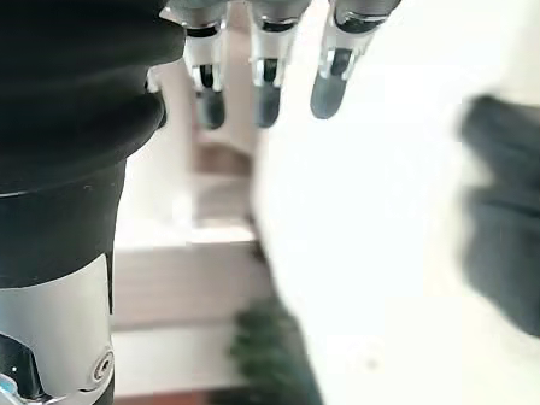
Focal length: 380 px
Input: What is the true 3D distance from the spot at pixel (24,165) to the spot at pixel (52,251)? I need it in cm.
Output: 1.7 centimeters
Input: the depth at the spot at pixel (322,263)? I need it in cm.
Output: 101.1 centimeters
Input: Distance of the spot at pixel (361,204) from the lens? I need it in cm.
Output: 81.5 centimeters
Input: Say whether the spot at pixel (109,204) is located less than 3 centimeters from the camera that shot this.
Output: no
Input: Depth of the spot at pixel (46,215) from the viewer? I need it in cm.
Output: 5.2 centimeters
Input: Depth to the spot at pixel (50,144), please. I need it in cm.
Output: 4.5 centimeters
